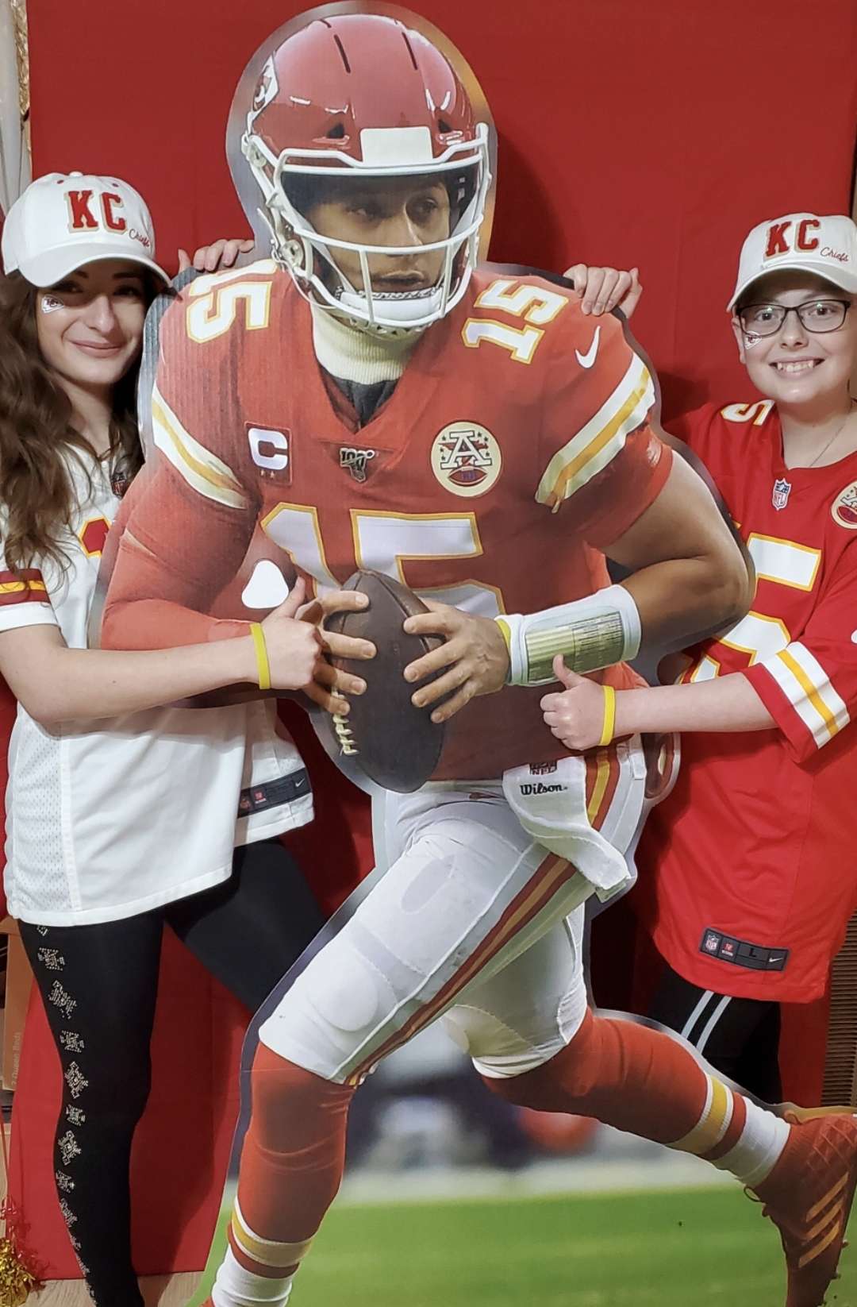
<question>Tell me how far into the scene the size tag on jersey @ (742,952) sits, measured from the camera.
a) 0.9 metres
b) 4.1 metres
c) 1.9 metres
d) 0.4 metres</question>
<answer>c</answer>
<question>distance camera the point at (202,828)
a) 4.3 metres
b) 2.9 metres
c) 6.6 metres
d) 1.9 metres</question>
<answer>d</answer>
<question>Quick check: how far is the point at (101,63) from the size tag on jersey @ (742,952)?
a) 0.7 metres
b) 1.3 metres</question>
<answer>b</answer>
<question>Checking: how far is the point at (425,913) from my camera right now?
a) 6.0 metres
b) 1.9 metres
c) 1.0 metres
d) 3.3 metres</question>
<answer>b</answer>
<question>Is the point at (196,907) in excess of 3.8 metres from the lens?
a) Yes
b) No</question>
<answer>b</answer>
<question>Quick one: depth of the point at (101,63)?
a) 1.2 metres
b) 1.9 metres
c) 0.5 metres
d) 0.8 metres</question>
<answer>b</answer>
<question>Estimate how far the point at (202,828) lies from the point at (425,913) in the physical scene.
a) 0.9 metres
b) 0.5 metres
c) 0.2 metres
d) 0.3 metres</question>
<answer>d</answer>
